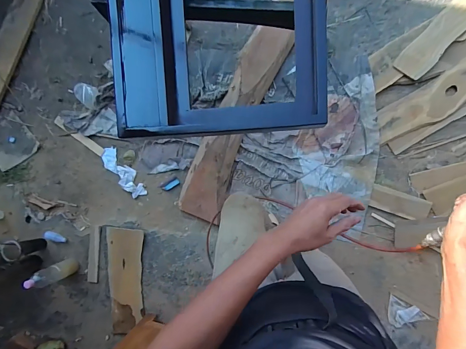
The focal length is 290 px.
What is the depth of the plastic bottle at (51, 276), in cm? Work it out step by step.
Endpoints: (23, 287), (79, 263)
Actual span ≈ 27.7 cm
Apparent span = √((79 − 23)² + (287 − 263)²) = 61 px
Depth = focal length × actual span ÷ apparent span = 290 × 27.7 ÷ 61 = 131.7 cm
